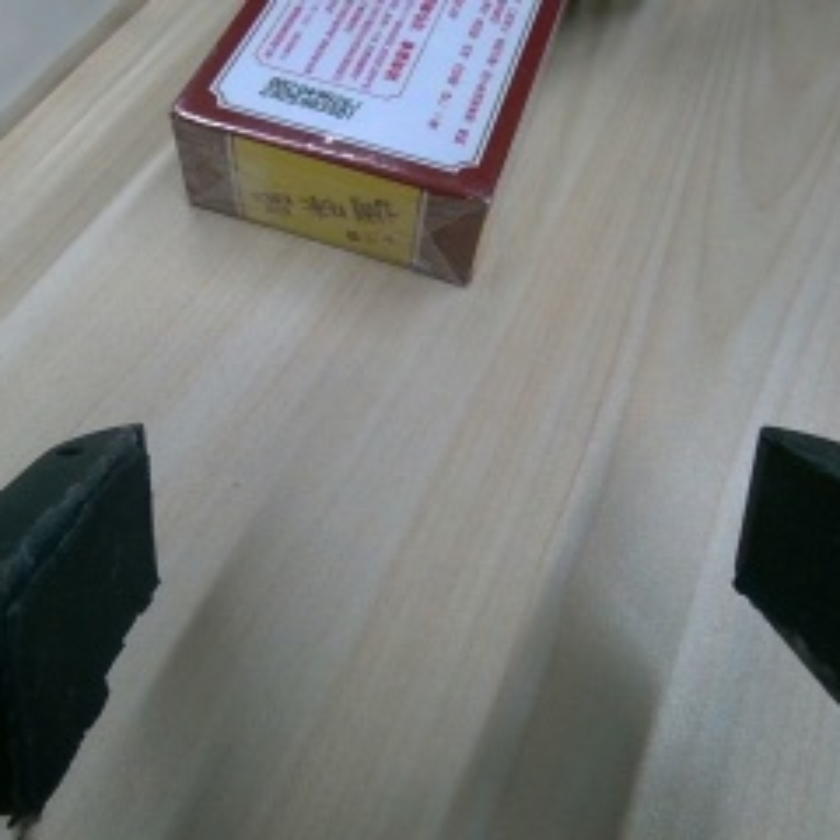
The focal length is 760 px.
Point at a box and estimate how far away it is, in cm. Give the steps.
Position in the image: (351, 99)
Edge pixels: (212, 53), (510, 142)
Apparent size = √((510 - 212)² + (142 - 53)²) = 311 px
Physical size ≈ 5.8 cm
Depth = focal length × physical size / apparent size = 760 × 5.8 / 311 = 14.2 cm
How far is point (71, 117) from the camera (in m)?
0.164
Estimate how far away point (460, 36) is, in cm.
14.8
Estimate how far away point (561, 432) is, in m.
0.138
